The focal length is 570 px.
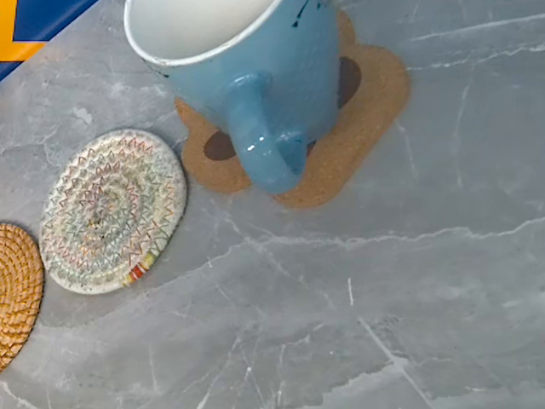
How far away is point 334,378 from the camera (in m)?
0.280

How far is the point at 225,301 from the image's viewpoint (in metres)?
0.310

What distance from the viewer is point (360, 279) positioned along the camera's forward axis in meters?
0.294

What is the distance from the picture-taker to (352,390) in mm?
276

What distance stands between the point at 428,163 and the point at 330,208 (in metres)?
0.046

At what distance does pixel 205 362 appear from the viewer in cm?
30.0

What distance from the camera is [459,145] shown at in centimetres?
30.6

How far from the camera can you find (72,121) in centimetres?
40.4

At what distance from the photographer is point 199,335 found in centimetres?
30.7

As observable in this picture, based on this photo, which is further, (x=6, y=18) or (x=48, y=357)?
(x=6, y=18)

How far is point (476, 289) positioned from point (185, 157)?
154 millimetres

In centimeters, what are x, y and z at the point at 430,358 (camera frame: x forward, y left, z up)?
(27.4, -5.8, -5.7)

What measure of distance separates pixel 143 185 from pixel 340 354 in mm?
141

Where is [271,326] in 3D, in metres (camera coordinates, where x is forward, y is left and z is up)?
(0.298, 0.003, -0.055)

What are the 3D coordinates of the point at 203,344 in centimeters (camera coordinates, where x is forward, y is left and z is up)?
(30.4, 3.5, -6.7)

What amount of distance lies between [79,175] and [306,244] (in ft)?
0.510

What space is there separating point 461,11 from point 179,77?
0.526 feet

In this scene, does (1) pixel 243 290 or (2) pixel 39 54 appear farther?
(2) pixel 39 54

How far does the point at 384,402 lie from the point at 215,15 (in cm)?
17.7

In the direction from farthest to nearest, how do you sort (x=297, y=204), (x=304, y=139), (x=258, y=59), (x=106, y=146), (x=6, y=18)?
1. (x=6, y=18)
2. (x=106, y=146)
3. (x=297, y=204)
4. (x=304, y=139)
5. (x=258, y=59)

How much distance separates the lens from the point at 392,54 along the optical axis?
32.9 centimetres

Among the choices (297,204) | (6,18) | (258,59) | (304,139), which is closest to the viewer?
(258,59)
